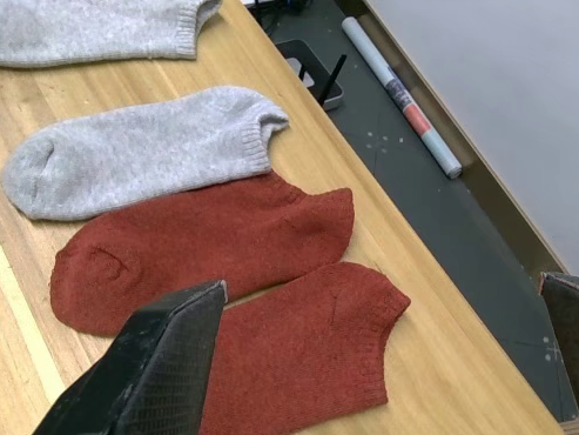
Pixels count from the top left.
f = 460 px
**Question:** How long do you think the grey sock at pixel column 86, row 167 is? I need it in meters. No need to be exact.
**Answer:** 0.19

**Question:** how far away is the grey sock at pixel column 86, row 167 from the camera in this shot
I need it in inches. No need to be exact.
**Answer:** 12

